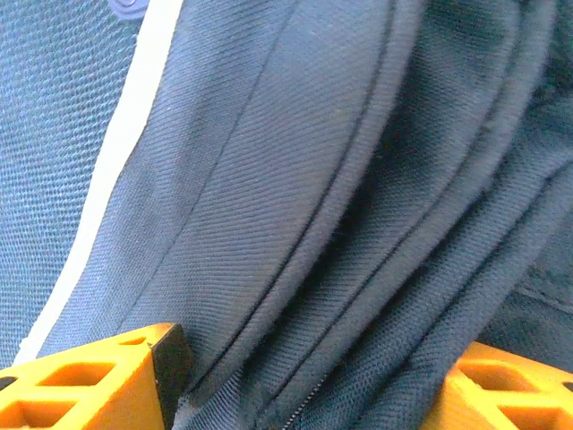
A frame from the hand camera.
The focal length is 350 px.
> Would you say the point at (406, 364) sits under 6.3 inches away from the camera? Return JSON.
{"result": true}
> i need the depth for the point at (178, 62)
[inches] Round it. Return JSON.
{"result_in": 3}
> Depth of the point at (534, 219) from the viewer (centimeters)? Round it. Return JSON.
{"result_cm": 6}
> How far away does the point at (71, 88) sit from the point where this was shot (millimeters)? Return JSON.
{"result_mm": 110}
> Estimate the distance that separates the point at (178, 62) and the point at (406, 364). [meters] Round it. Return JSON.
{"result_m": 0.09}
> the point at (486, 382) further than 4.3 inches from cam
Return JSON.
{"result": false}
